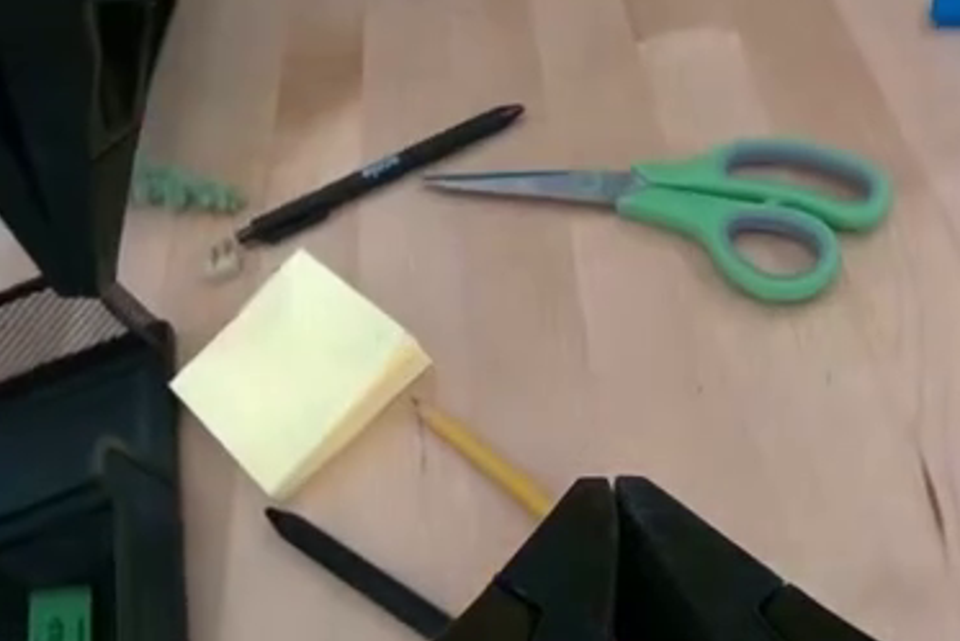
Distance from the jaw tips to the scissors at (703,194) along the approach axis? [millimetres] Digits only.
240
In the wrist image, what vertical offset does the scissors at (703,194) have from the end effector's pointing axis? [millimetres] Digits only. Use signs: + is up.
9
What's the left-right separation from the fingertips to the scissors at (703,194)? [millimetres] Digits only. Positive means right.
56
